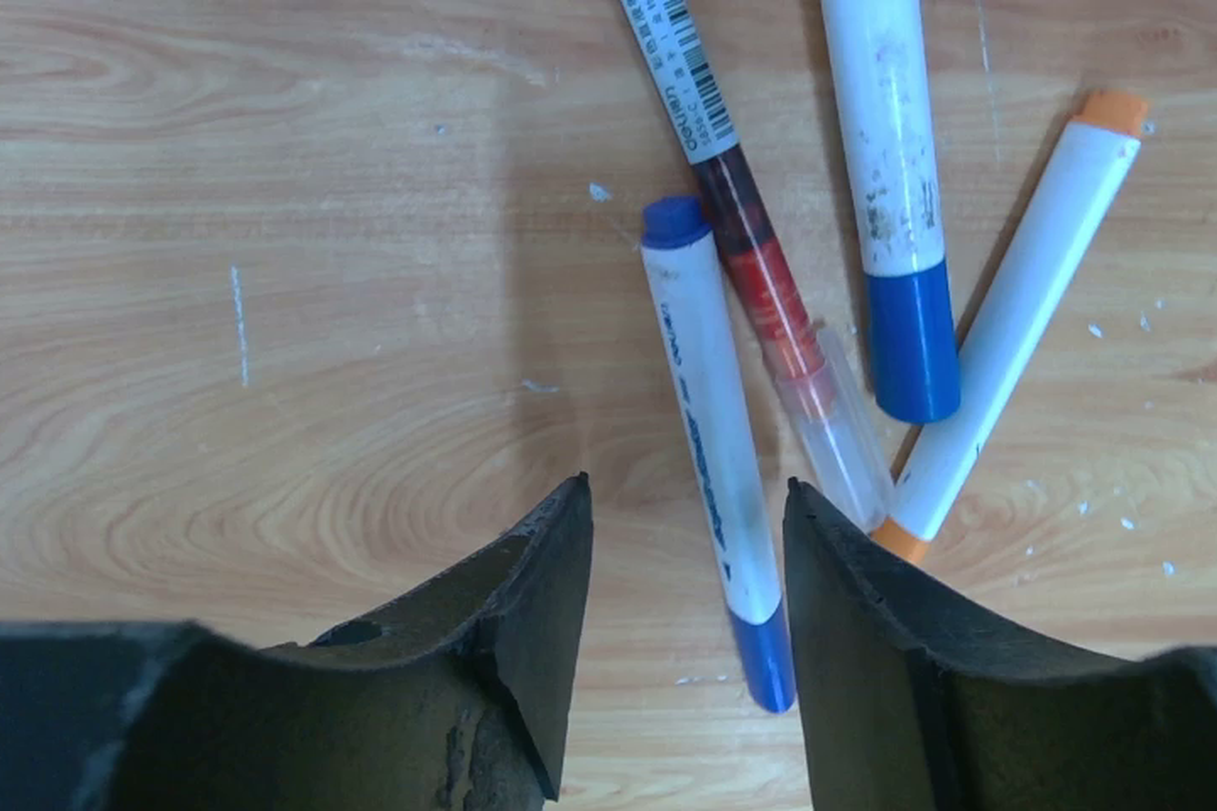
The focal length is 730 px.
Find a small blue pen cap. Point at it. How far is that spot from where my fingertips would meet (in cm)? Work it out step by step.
Where the fingertips would meet: pixel (687, 498), depth ≈ 14.9 cm
Small blue pen cap: pixel (911, 321), depth ≈ 13.4 cm
Forward = object depth - fingertip depth = 13.4 - 14.9 = -1.5 cm
Right of the fingertips ≈ 4.1 cm
Down from the fingertips ≈ -3.4 cm
Straight-line distance = √(forward² + right² + down²) = √((-1.5)² + 4.1² + (-3.4)²) = 5.5 cm
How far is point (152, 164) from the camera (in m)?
0.121
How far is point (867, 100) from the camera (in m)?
0.118
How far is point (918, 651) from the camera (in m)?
0.070
